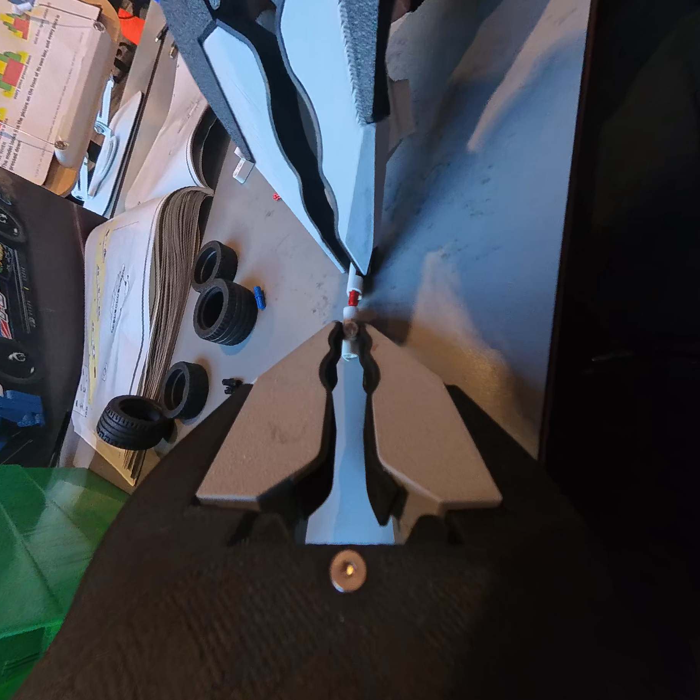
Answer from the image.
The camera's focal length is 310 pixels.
Query: The point at column 179, row 159 and the point at column 550, row 36: which one is nearer to the camera?
Result: the point at column 550, row 36
Query: The point at column 197, row 390 vs the point at column 533, row 148, which is nearer the lens?
Result: the point at column 533, row 148
Query: Checking: how far is the point at column 124, row 117 from my camera right now? A rough figure will do.
Result: 22 in
Query: Which is nearest the camera out of the point at column 567, row 198 and the point at column 623, row 112?
Result: the point at column 567, row 198
Query: Between the point at column 533, row 148 and the point at column 623, row 112, what's the distance? A rough figure will do.
Result: 5 in
